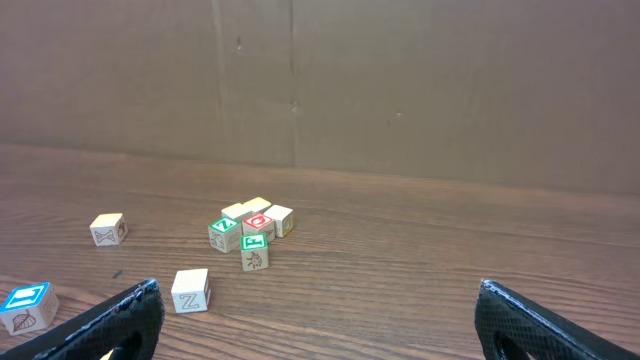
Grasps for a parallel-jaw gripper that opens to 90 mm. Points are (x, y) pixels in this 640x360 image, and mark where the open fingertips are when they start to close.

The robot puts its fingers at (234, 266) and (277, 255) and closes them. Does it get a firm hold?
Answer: Yes

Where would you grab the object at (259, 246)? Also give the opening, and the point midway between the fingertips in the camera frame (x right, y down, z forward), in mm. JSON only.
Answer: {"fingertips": [[233, 259], [276, 254]], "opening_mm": 51, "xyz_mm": [-75, 95, 392]}

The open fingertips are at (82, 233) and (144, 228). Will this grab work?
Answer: Yes

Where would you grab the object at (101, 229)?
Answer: [[90, 236], [132, 232]]

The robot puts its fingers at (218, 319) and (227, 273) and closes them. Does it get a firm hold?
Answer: No

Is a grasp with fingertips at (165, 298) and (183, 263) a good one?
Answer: No

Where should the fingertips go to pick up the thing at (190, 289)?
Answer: [[167, 299], [220, 294]]

